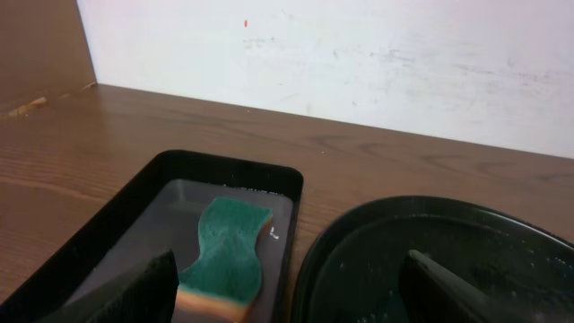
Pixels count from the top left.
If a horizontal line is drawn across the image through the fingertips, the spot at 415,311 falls below it.
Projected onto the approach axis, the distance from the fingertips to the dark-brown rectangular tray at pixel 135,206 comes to 8 inches.
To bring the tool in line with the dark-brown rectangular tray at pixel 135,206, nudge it left.
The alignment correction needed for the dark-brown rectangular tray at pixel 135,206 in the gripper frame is 7 inches left and 5 inches down.
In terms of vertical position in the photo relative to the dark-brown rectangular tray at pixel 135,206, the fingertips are further down.
